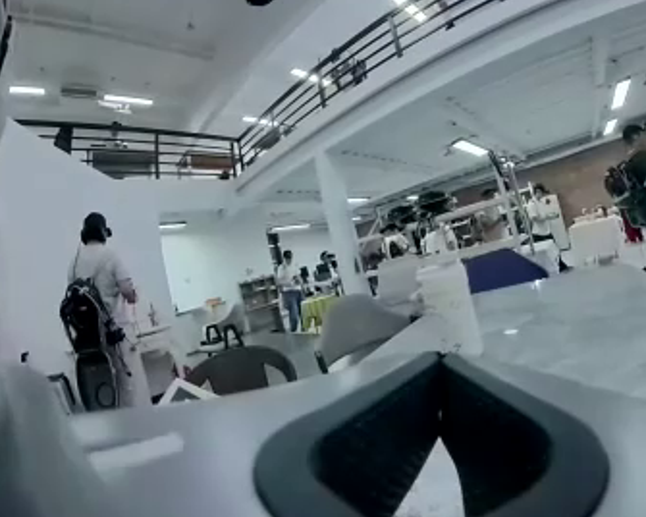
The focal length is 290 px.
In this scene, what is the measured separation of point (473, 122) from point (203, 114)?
6471mm

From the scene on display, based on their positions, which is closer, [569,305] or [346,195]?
[569,305]

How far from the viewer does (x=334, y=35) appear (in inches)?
206.57

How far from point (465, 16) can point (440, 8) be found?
0.44m

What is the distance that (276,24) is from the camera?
4271 mm

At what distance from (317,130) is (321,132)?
0.05 metres

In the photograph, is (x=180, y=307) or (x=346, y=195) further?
(x=180, y=307)

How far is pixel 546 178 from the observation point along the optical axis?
506.3 centimetres

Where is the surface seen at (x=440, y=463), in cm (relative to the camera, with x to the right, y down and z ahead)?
(10.3, 22.3, 26.8)

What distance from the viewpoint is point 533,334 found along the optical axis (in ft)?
1.49

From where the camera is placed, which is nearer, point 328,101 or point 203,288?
point 328,101

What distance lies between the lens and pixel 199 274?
5.86 m

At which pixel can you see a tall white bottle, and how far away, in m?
[448,303], 0.451 m

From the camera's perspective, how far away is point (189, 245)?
5822 mm

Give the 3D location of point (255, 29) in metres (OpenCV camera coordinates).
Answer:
(-1.532, -3.911, 4.556)

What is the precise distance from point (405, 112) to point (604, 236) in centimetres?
370.5

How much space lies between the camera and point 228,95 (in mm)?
6061

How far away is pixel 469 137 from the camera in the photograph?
4.08 m
